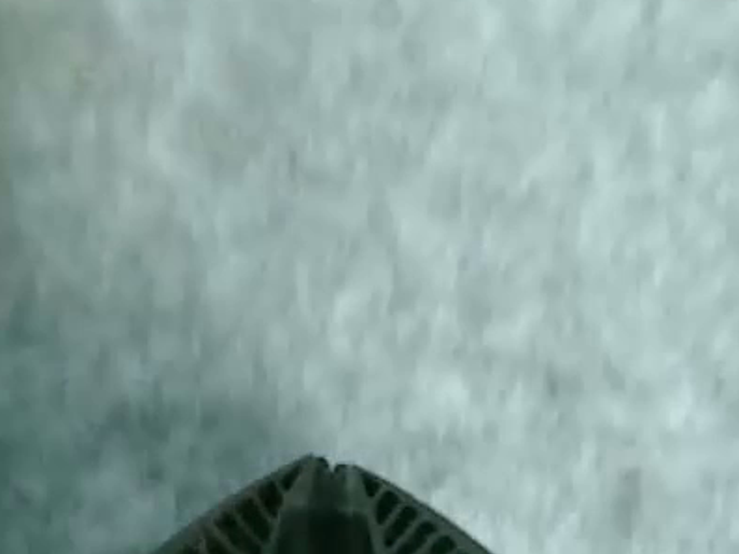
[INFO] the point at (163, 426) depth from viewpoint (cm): 14.4
